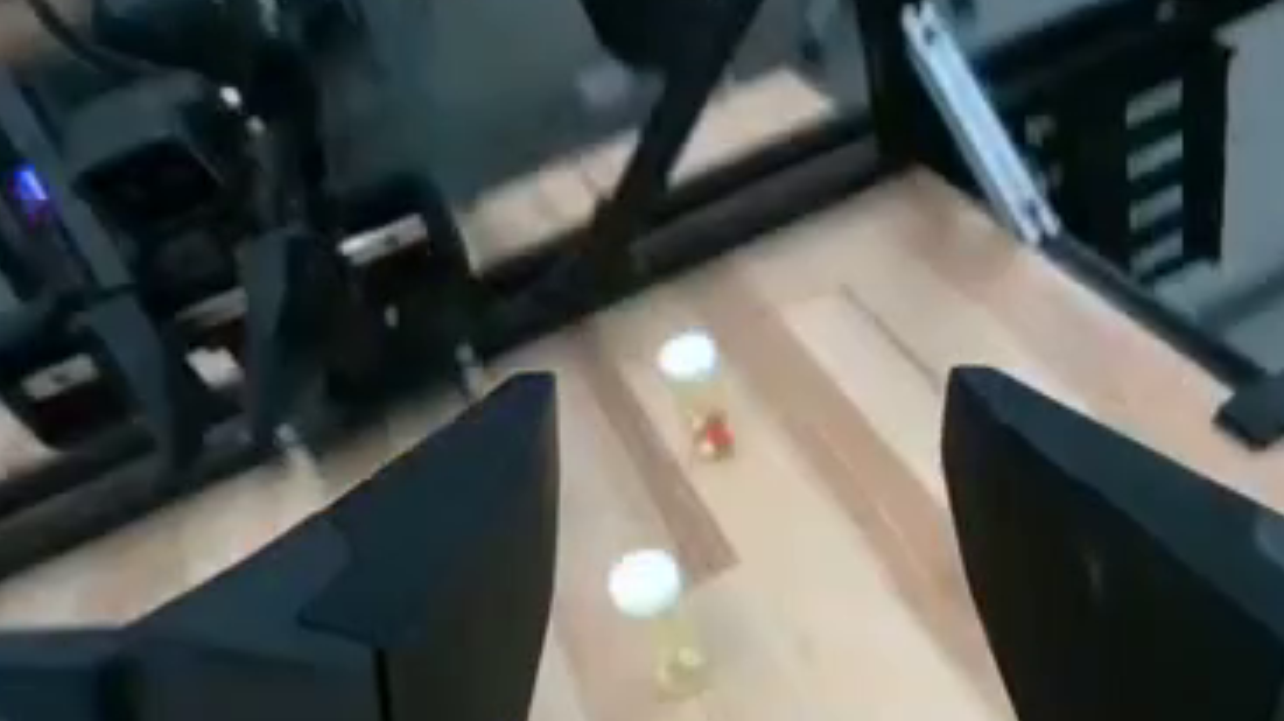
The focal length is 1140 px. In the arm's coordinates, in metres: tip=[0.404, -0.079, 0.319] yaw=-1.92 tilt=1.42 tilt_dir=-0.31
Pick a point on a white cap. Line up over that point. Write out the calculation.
White cap: pixel (645, 575)
Spot straight below the gripper: below the picture
Gap right in the picture ≈ -0.082 m
Gap up in the picture ≈ 0.226 m
Picture right, in the arm's axes = (cos(yaw), sin(yaw)) = (cos(-1.92), sin(-1.92)) = (-0.342, -0.940)
Picture up, in the arm's axes = (-sin(yaw), cos(yaw)) = (0.940, -0.342)
Move = gap right · picture right + gap up · picture up = -0.082 · (-0.342, -0.940) + 0.226 · (0.940, -0.342) = (0.240, 0.000) m
Goal = tip + move = (0.404, -0.079) + (0.240, 0.000) = (0.644, -0.079) m
Length of the move = √(0.240² + 0.000²) = 0.240 m
Already lined up (within 0.02 m)? 0.240 ≥ 0.02, so no
